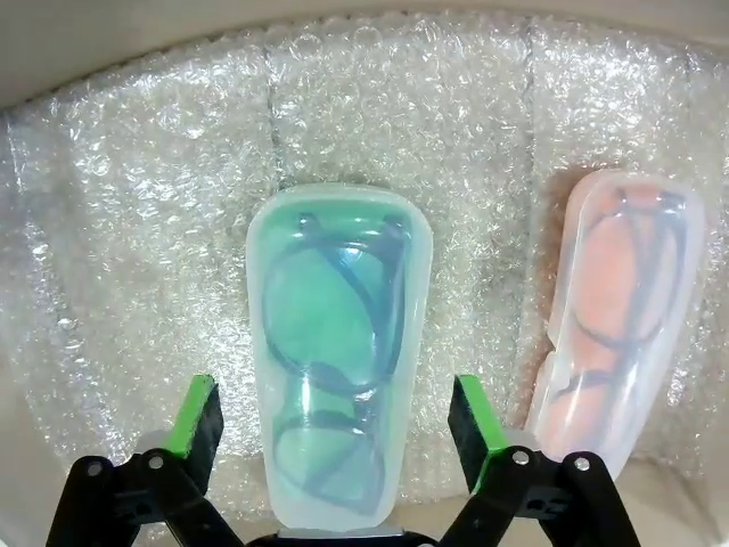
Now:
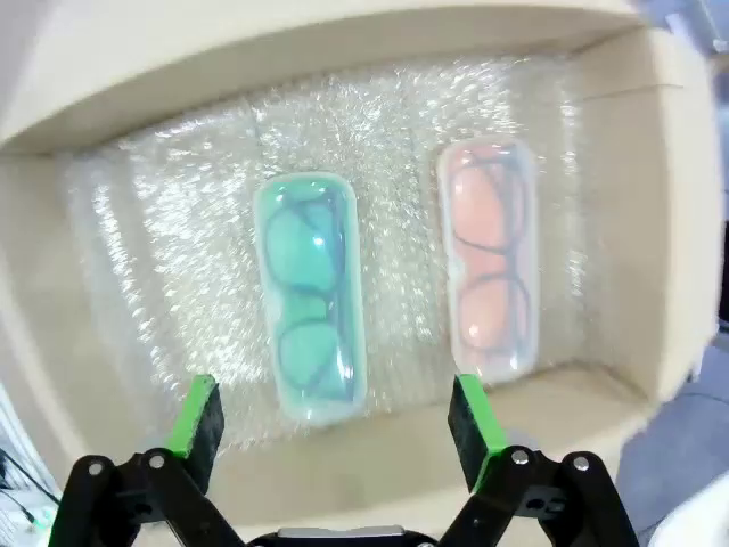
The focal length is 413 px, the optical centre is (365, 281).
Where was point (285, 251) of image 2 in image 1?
[298, 317]
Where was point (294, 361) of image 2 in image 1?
[297, 463]
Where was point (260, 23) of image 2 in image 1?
out of view
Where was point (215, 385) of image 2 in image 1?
on the gripper
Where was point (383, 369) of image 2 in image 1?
[417, 461]
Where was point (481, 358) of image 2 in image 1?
hidden
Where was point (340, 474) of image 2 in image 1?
out of view
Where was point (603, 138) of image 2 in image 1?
out of view
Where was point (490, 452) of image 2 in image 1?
on the gripper
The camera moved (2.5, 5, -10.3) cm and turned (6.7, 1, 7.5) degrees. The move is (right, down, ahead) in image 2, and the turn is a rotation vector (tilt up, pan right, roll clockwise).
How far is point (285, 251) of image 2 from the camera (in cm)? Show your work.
In image 1: (298, 317)
Lens distortion: small
Corrected for the turn = (298, 317) rotated by (-6.7, -1, -7.5) degrees = (298, 376)
Shift in y = 376 − 251 = 125 px
Pixels from centre = 376 − 281 = 95 px
Depth = (focal length × move down − pixels from centre × move ahead) / shift = (413 × 5 − 95 × (-10.3)) / 125 = (2065 − (-978.5)) / 125 = 3043.5 / 125 = 24.3 cm
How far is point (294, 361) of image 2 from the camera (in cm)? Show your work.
In image 1: (297, 463)
Lens distortion: too large to triangulate
Depth by eye ≈ 25.8 cm
